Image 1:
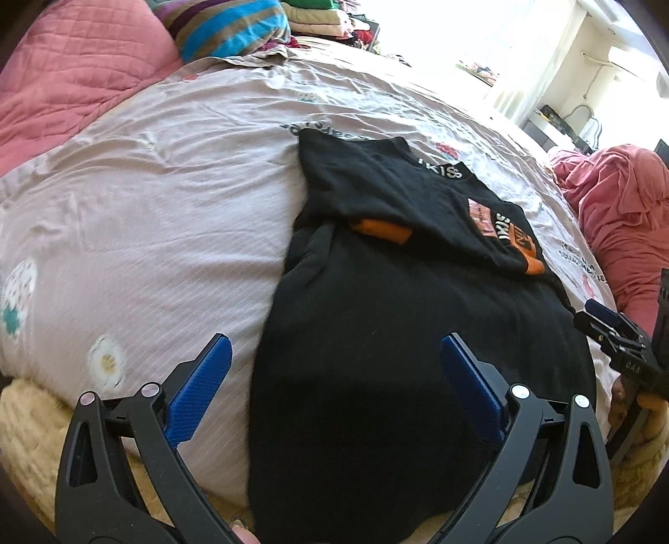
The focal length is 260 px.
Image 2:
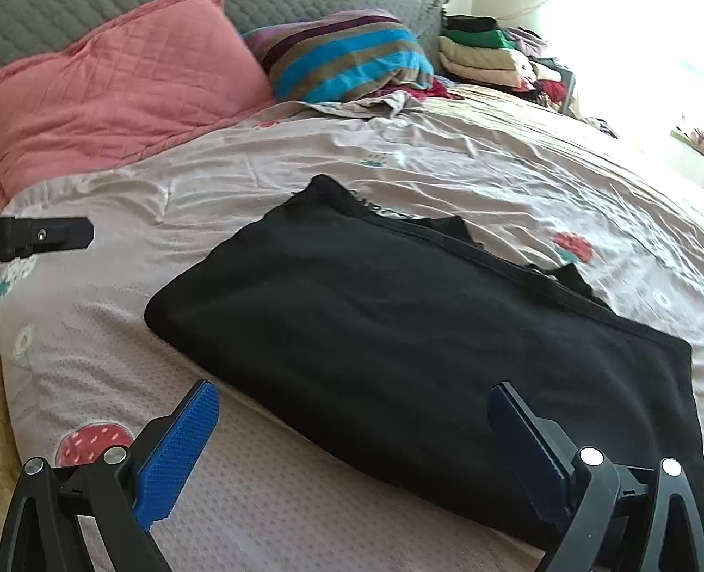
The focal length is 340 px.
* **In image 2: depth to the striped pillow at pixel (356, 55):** 0.686 m.
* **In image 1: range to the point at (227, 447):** 0.109 m.
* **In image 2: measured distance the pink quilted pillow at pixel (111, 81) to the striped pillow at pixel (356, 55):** 0.570 m.
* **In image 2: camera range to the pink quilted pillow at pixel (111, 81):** 0.436 m.
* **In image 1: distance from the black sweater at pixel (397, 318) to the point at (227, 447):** 0.135 m.
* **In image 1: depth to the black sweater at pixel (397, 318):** 0.166 m.
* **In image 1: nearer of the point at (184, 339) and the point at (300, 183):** The point at (184, 339).
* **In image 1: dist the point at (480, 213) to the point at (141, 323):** 0.380 m.
